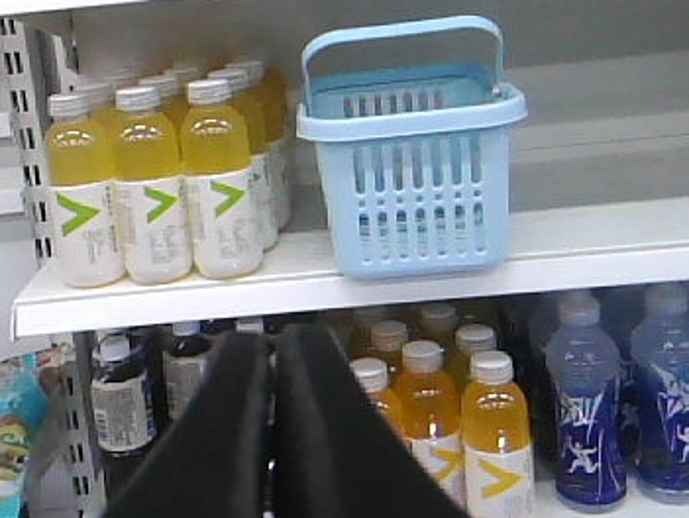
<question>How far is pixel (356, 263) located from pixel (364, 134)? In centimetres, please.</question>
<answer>12.3</answer>
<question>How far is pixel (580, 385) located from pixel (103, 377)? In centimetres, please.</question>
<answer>48.4</answer>
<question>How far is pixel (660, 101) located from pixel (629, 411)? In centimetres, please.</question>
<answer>38.3</answer>
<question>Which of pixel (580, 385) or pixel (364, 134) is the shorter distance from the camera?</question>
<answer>pixel (364, 134)</answer>
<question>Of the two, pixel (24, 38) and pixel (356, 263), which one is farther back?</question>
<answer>pixel (24, 38)</answer>
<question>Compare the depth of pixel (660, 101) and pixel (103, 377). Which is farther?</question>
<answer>pixel (660, 101)</answer>
